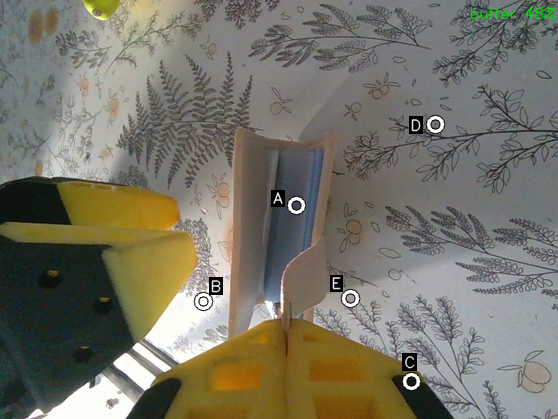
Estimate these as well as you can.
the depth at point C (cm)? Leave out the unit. 6.1
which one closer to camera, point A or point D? point D
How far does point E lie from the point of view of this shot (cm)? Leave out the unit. 18.8
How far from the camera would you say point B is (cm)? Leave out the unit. 25.3
